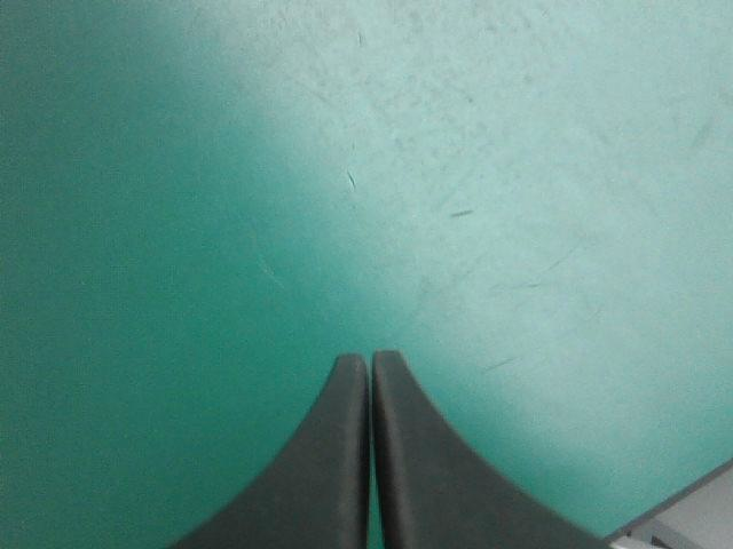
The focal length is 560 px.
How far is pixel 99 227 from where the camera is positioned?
262 millimetres

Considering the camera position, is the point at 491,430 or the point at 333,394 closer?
the point at 333,394

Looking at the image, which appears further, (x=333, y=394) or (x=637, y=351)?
(x=637, y=351)

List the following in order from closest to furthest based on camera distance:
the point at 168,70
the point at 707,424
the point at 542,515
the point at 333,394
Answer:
the point at 542,515, the point at 333,394, the point at 707,424, the point at 168,70

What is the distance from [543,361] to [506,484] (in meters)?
0.152

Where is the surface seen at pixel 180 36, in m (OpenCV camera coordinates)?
(-0.088, -0.102, 0.277)

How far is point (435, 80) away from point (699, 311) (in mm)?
137

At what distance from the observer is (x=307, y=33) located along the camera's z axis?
26.5 centimetres

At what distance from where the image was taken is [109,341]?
0.247 metres

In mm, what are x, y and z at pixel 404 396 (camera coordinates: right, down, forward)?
(7, 25, 95)

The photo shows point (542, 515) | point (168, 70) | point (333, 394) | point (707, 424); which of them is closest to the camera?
point (542, 515)

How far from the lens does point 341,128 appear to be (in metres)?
0.250

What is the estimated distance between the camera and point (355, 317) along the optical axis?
0.753ft

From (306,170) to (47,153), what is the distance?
0.434 feet

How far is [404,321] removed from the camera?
0.740 ft

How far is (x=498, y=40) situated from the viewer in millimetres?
246

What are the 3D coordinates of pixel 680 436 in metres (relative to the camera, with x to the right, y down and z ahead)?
(0.111, 0.066, 0.199)

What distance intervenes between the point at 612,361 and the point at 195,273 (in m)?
0.171

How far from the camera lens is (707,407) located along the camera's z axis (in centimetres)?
19.9

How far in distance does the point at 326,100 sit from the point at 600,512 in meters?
0.195

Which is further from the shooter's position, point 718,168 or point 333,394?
point 718,168

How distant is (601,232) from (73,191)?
0.769 feet

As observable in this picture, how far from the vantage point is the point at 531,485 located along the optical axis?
8.03 inches
